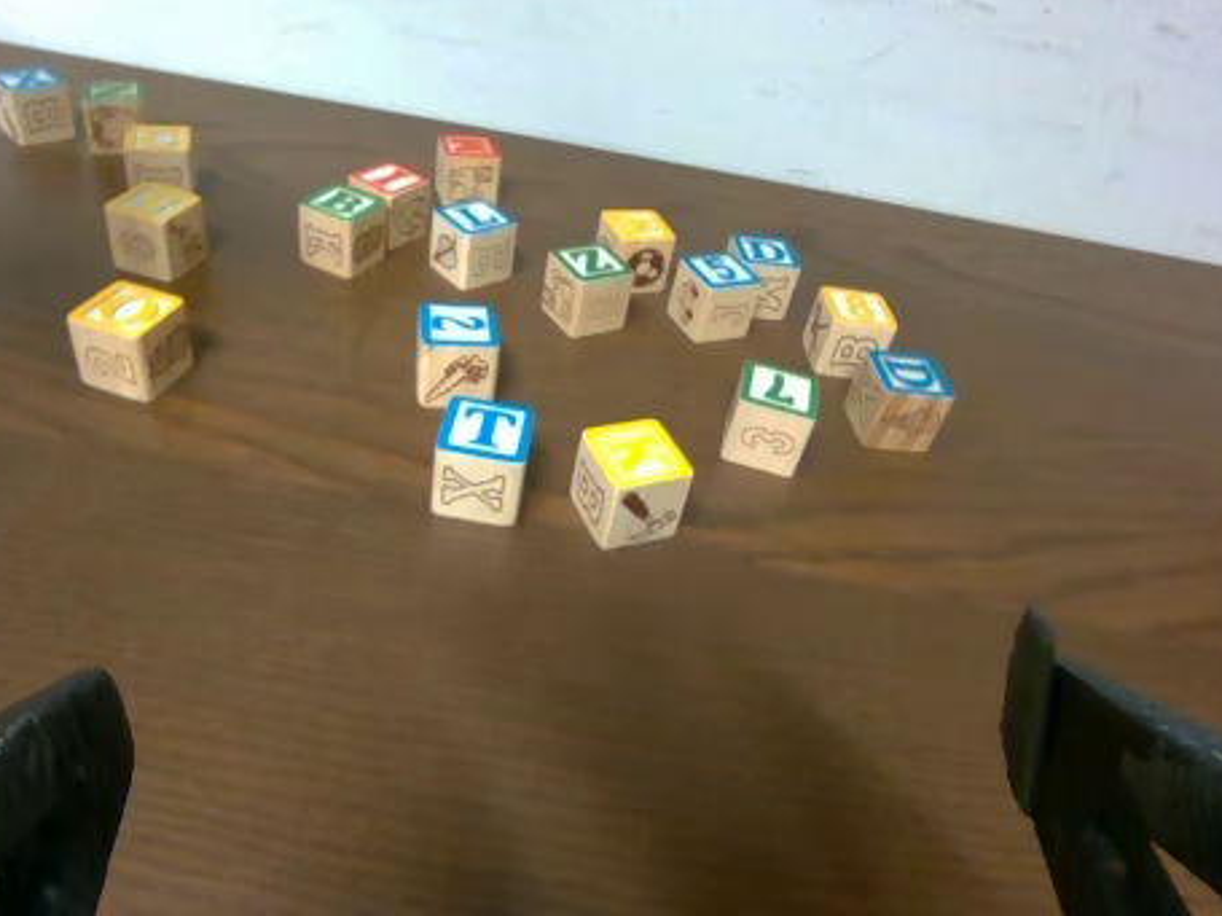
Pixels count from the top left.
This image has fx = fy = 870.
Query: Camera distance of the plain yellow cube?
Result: 28.2 cm
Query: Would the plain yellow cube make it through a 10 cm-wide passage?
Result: yes
